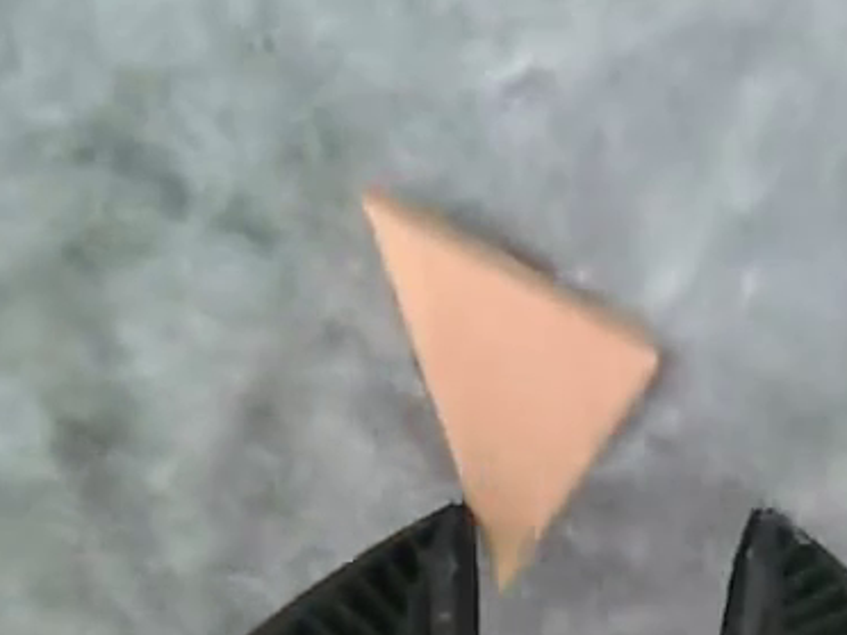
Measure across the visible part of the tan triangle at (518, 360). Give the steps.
True span: about 2.6 cm
Endpoints: (429, 392), (636, 320)
Span in pixels = sqrt((636 - 429)^2 + (392 - 320)^2) = 219 px
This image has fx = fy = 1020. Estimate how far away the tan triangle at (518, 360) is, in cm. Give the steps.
Depth = focal length * true span / span in pixels = 1020 * 2.6 / 219 = 12.1 cm
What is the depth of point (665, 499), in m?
0.133
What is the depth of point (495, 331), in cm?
11.3
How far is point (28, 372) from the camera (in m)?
0.115
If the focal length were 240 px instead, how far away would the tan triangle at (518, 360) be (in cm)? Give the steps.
Depth = focal length * true span / span in pixels = 240 * 2.6 / 219 = 2.8 cm
